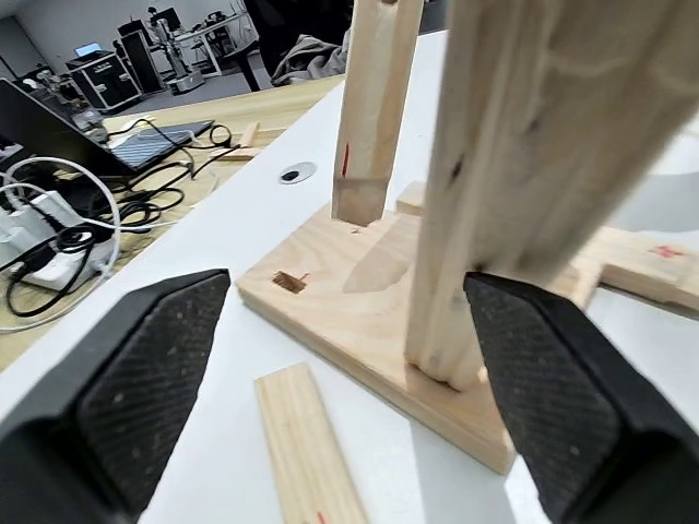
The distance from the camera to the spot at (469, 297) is 10 cm.
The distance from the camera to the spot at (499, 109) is 7 cm.
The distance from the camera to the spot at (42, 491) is 5 cm.
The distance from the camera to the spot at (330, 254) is 29 cm.
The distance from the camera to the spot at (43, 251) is 43 cm.
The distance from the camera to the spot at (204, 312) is 8 cm.
